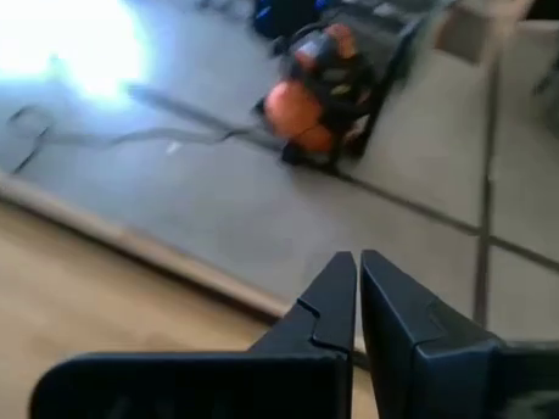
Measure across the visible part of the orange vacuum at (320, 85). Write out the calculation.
Real span ≈ 68.7 cm
Endpoints: (297, 163), (339, 24)
Span in the image = √((339 - 297)² + (163 - 24)²) = 145 px
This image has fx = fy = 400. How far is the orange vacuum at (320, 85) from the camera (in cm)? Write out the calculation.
Distance = focal length · real span / span in the image = 400 · 68.7 / 145 = 189.5 cm
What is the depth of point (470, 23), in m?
4.351
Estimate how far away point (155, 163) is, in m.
1.836
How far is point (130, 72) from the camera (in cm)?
225.5
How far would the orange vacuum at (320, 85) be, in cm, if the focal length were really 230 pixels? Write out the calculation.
Distance = focal length · real span / span in the image = 230 · 68.7 / 145 = 109.0 cm
